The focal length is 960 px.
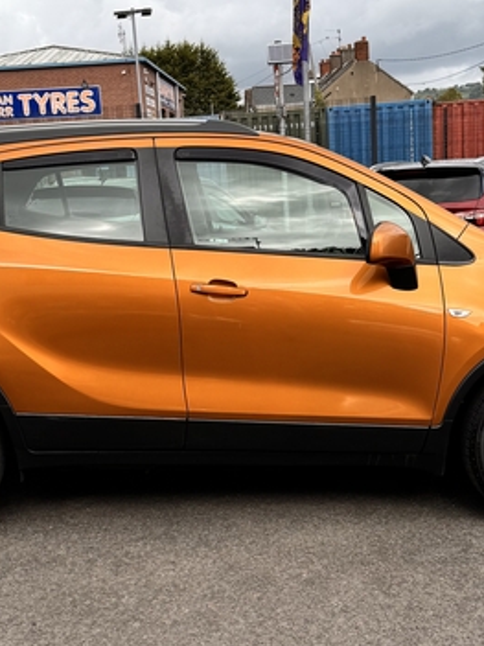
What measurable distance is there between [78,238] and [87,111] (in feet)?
107

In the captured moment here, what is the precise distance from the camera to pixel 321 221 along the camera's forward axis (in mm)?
4186

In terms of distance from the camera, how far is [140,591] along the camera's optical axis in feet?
11.8

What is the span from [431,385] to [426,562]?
2.43 feet

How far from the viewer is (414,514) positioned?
431 centimetres

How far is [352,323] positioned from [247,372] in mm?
491

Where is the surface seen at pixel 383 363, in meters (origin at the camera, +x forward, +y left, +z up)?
(4.04, -0.60, -0.17)

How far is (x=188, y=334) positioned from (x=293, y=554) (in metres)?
1.01

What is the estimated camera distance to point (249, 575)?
371 cm

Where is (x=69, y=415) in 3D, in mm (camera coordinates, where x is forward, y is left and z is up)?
(4107, 742, -396)

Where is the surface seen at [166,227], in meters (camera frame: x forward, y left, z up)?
(4.17, 0.33, 0.41)

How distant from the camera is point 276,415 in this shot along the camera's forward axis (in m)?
4.09

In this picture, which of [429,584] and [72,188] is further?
[72,188]

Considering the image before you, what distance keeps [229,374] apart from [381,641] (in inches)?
53.5

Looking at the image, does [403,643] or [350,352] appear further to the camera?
[350,352]

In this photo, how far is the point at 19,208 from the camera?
13.8 feet

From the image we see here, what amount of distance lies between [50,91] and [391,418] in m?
33.0

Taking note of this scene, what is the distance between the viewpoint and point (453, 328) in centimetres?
403

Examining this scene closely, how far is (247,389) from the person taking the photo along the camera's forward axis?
410 centimetres

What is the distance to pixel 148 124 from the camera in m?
4.39

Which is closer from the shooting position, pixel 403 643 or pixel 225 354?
pixel 403 643
